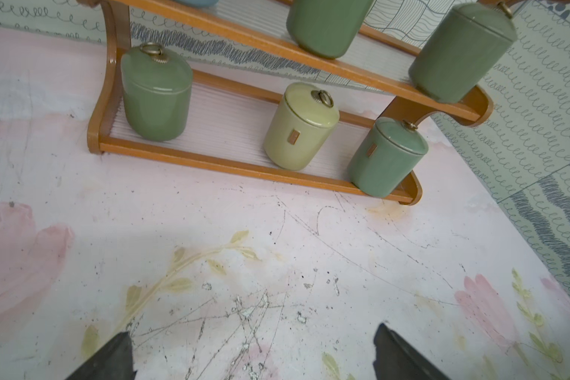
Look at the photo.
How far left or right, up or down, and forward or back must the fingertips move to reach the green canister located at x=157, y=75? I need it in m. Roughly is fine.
The fingertips need to go 0.10 m to the left, 0.08 m up and 0.23 m forward.
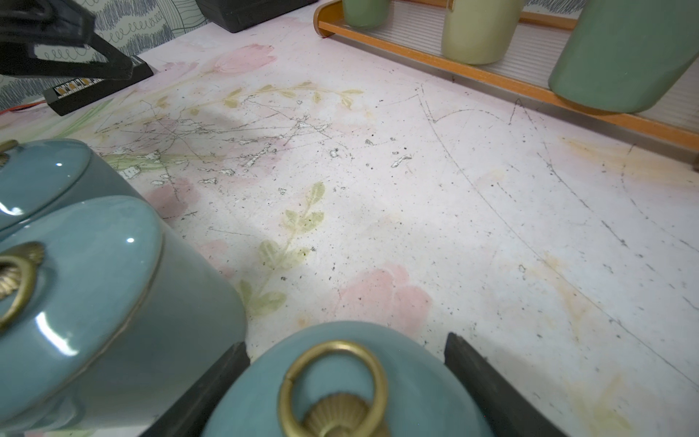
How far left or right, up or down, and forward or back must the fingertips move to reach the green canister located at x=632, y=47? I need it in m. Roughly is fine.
The fingertips need to go 0.20 m to the right, 0.11 m up and 0.14 m forward.
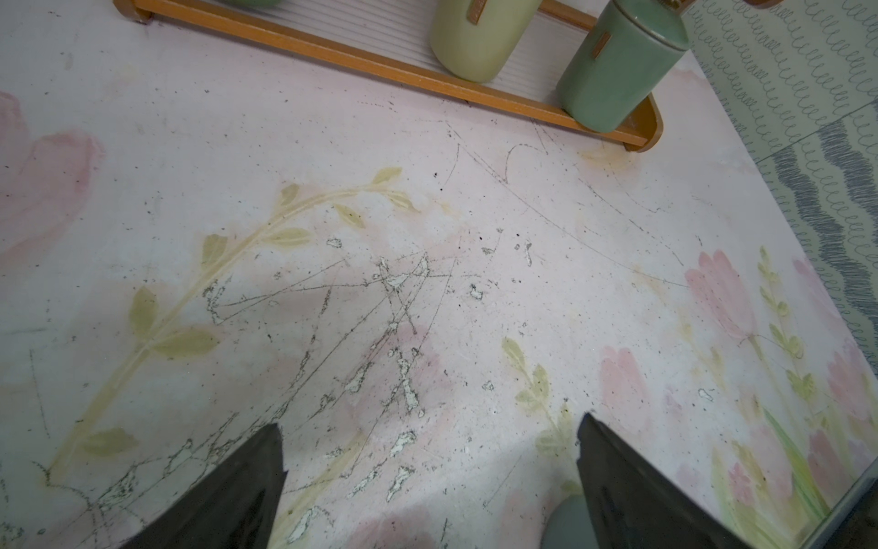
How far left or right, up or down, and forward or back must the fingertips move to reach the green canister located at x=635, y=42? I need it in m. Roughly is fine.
The fingertips need to go 0.17 m to the right, 0.13 m up and 0.24 m forward.
